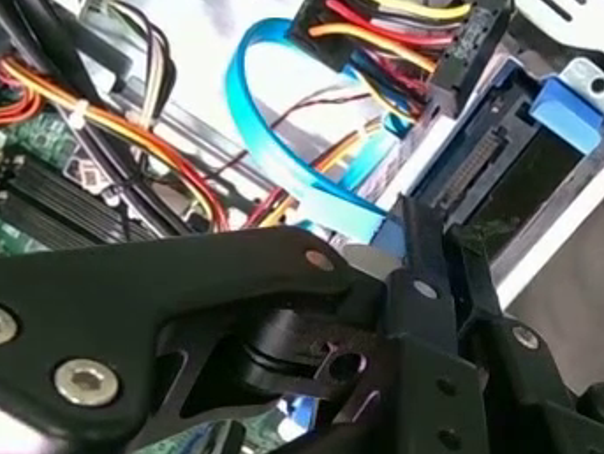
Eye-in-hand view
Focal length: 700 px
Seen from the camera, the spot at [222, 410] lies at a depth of 0.109 m.
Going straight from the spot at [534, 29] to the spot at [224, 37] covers 0.191 m.
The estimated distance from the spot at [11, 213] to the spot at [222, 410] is 0.268 m.
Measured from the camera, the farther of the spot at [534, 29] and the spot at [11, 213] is the spot at [11, 213].
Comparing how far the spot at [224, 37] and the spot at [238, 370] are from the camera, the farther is the spot at [224, 37].
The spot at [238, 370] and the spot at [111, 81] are 0.250 m apart.
